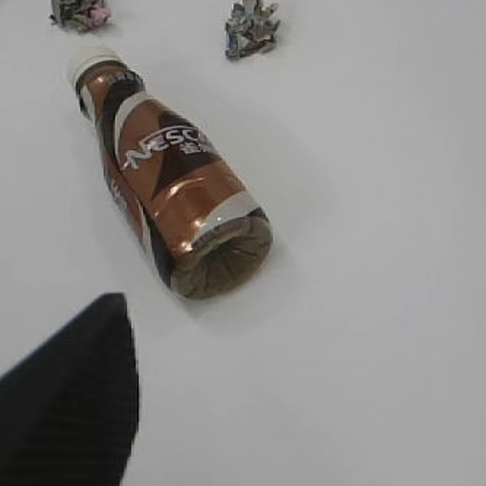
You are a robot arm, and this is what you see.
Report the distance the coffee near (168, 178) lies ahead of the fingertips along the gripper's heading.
20.7 cm

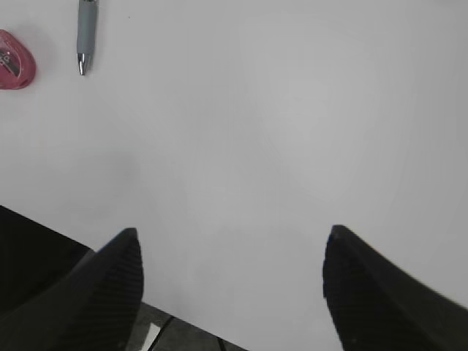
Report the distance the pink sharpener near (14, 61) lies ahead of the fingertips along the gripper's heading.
17.5 cm

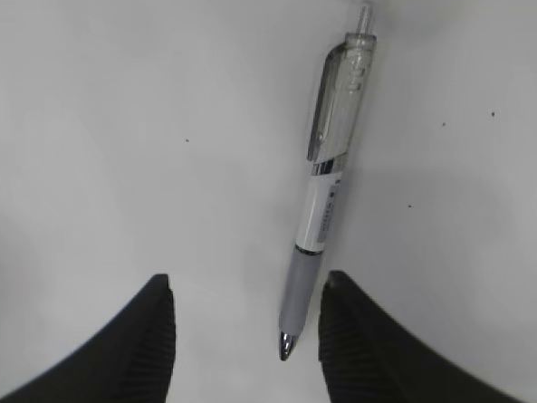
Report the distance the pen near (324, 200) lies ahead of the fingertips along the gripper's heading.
5.4 cm

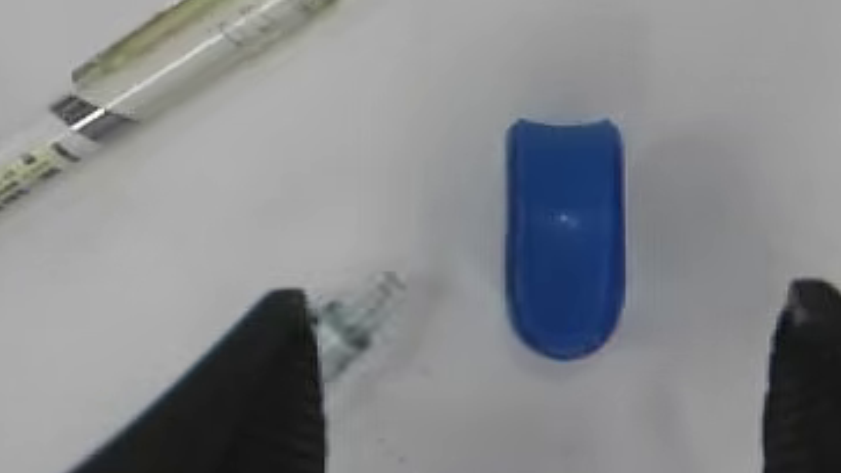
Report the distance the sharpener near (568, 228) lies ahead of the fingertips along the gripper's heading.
5.6 cm

